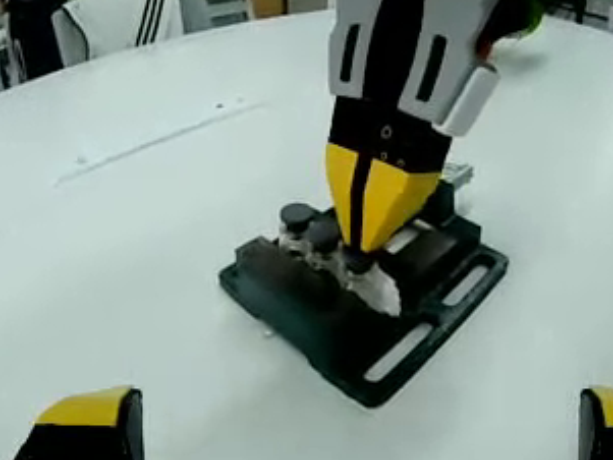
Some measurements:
The estimated depth of the vise at pixel (367, 300) from the camera is 8 inches.
The image puts the point at (102, 371) at a depth of 9 inches.
The camera sees the point at (455, 178) at a depth of 12 inches.
The distance between the lens and the point at (440, 243) is 10 inches.
The depth of the point at (447, 336) is 9 inches.
